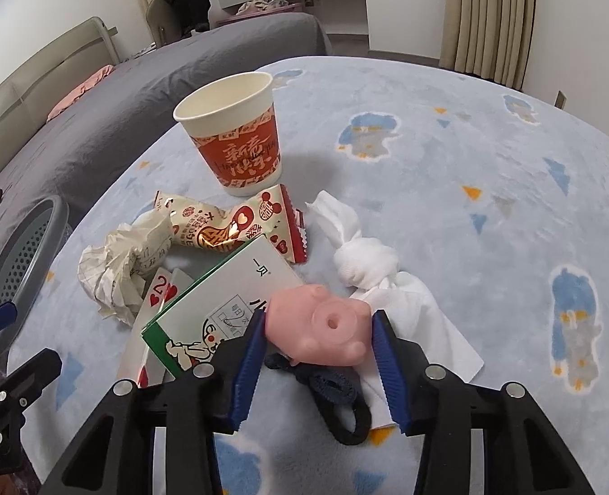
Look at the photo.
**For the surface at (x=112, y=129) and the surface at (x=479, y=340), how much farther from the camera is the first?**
0.329 metres

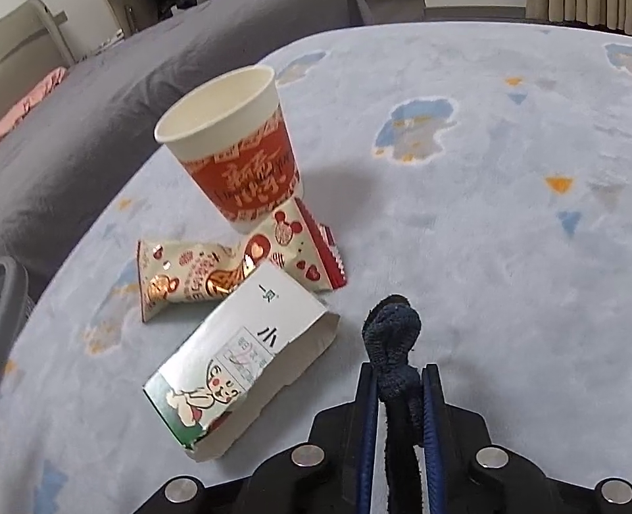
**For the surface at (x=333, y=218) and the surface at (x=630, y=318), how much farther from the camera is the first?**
0.099 metres

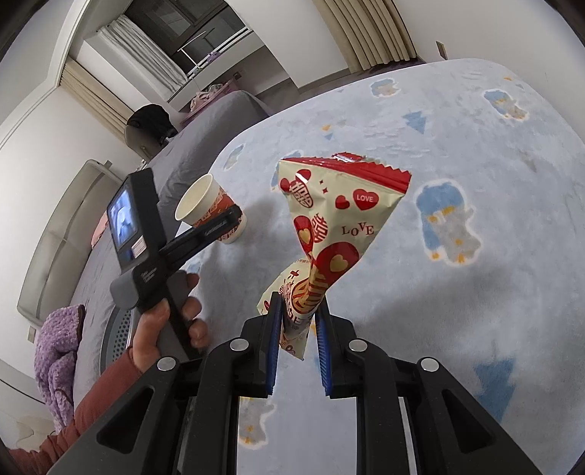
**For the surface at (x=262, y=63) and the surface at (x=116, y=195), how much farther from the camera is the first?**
1.816 metres

